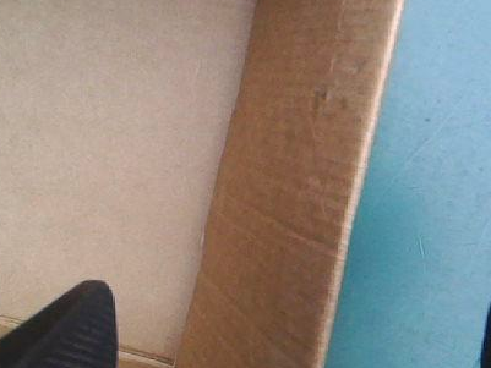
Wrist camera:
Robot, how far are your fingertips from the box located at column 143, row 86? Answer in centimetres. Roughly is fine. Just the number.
18
